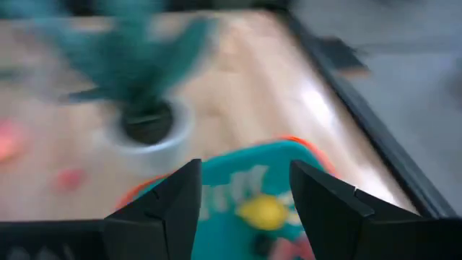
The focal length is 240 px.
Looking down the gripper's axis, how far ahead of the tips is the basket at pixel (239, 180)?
16.0 centimetres
